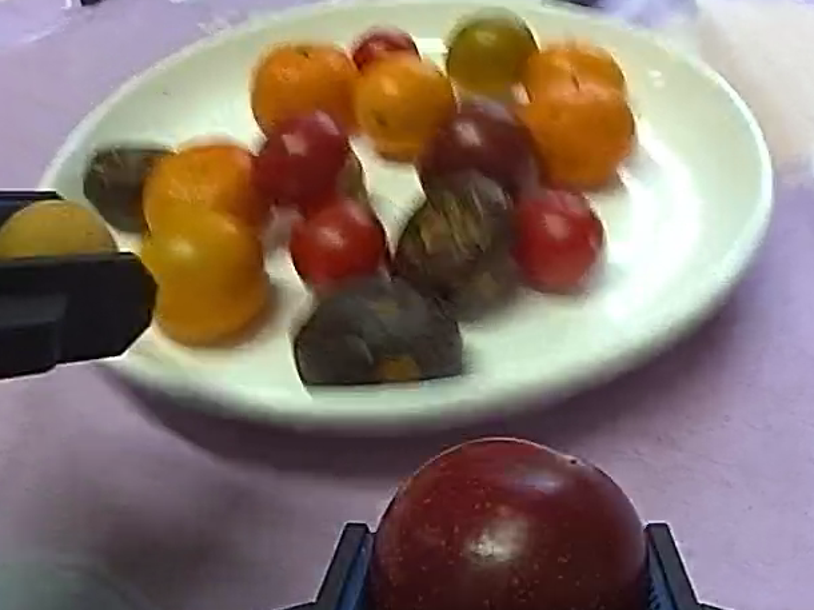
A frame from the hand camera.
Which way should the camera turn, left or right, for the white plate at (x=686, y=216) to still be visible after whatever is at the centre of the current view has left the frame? Right.
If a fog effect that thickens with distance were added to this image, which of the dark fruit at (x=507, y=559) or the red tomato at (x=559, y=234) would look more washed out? The red tomato.
